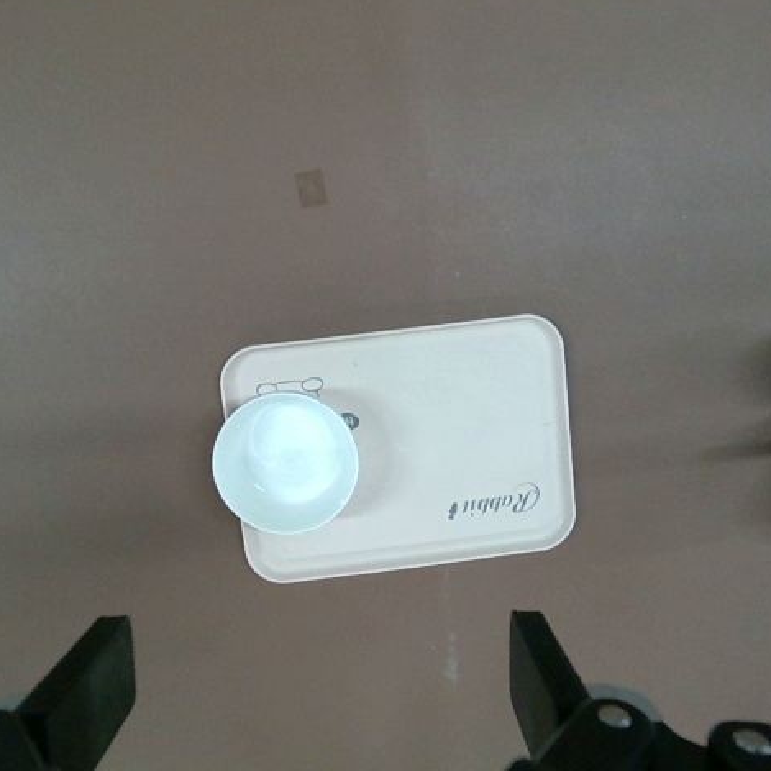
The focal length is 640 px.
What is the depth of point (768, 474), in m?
0.599
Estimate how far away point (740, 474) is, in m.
0.598
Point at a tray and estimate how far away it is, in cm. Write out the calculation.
Location: (451, 409)
Edge pixels: (388, 332), (414, 567)
Span in pixels = sqrt((414 - 388)^2 + (567 - 332)^2) = 236 px
Actual span: about 22.1 cm
Depth = focal length * actual span / span in pixels = 640 * 22.1 / 236 = 59.9 cm
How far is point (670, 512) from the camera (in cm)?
60.1
